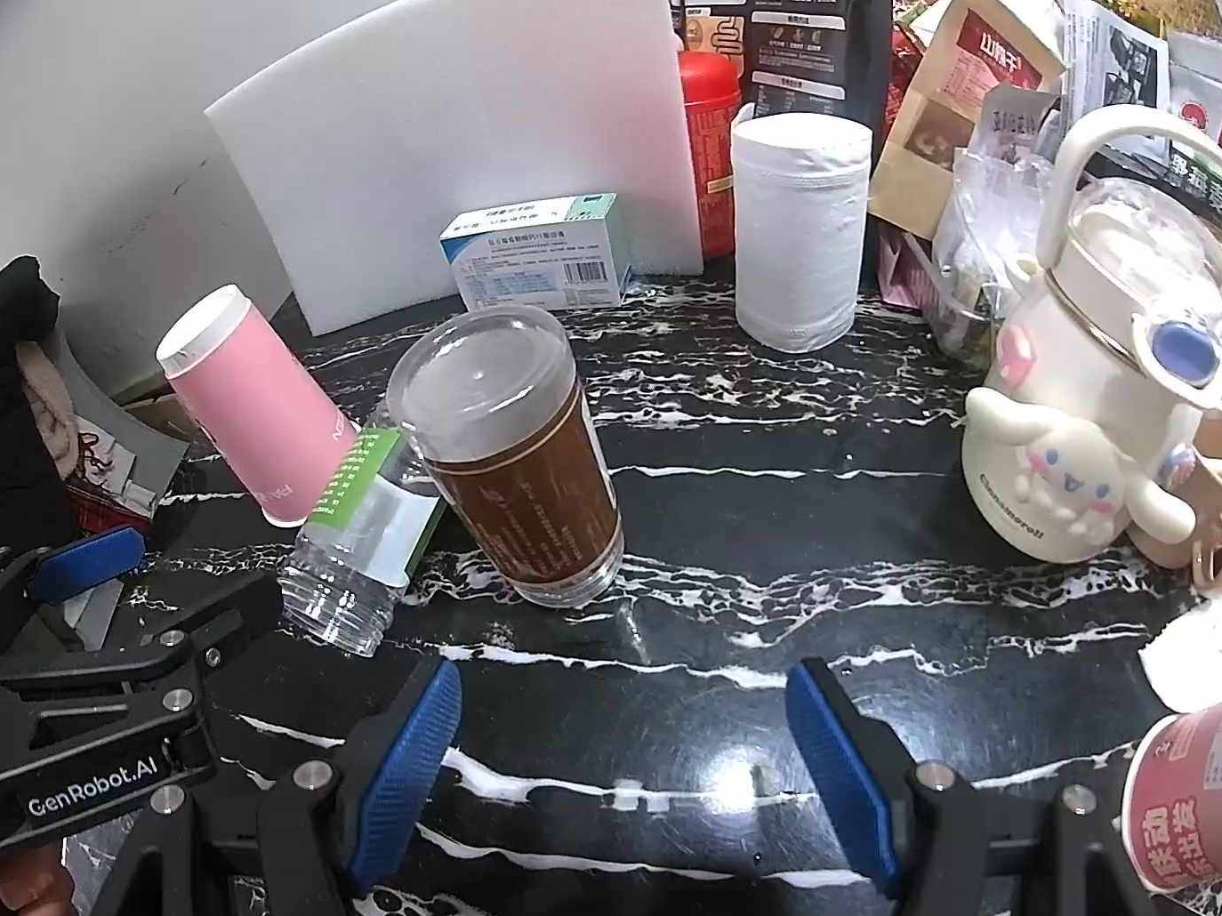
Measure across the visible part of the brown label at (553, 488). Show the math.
Physical span: about 5.2 cm
Endpoints: (472, 531), (603, 463)
Apparent span = sqrt((603 - 472)^2 + (531 - 463)^2) = 148 px
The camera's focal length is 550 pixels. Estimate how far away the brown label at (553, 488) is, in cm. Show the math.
Depth = focal length * physical span / apparent span = 550 * 5.2 / 148 = 19.3 cm
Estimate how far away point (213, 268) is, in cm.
59.4
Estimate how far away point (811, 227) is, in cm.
24.1
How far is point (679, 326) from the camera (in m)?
0.34
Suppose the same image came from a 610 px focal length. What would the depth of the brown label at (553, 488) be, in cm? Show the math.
Depth = focal length * physical span / apparent span = 610 * 5.2 / 148 = 21.4 cm
